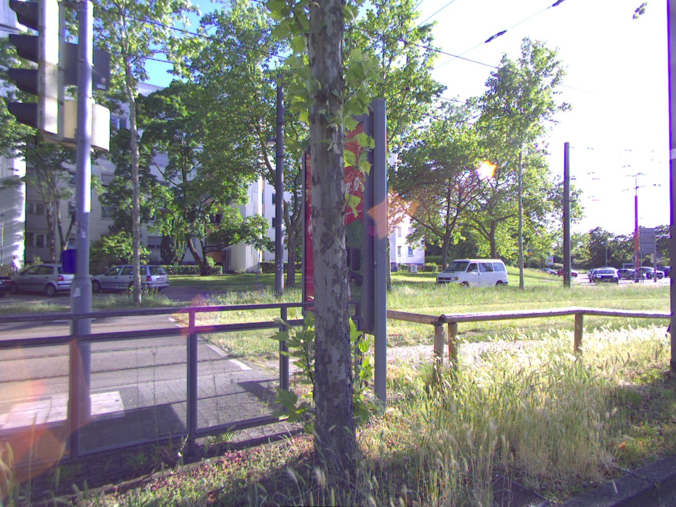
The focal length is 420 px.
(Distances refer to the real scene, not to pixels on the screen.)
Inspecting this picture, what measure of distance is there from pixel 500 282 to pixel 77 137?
2159 centimetres

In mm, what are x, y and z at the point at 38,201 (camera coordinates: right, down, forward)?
(-29041, -4846, 38953)

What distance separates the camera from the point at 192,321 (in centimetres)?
914

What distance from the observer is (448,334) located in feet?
26.9

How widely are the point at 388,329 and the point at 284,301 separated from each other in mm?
5812

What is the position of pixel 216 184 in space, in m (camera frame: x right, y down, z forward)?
(-7.28, -3.94, 24.54)

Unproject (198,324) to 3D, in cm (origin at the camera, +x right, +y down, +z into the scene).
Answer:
(-292, 143, 856)

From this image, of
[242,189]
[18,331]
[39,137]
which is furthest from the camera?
[242,189]

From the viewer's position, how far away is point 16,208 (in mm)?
31092

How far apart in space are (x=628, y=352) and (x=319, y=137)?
6273 millimetres

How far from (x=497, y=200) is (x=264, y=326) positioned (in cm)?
3175

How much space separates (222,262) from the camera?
45.6m

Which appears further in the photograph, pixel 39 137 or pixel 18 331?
pixel 18 331

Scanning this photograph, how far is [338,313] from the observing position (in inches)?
158

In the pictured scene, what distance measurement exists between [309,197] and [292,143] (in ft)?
1.14

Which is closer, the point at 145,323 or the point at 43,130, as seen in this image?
the point at 43,130

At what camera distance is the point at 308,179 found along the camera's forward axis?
7.84 feet

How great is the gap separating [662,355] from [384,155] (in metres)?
5.03

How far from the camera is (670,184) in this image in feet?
17.3

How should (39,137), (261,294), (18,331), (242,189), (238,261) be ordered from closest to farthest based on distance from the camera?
1. (39,137)
2. (18,331)
3. (261,294)
4. (242,189)
5. (238,261)

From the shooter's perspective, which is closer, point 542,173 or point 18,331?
point 18,331

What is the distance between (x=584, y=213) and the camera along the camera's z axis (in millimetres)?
36349

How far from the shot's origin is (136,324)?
8991 mm
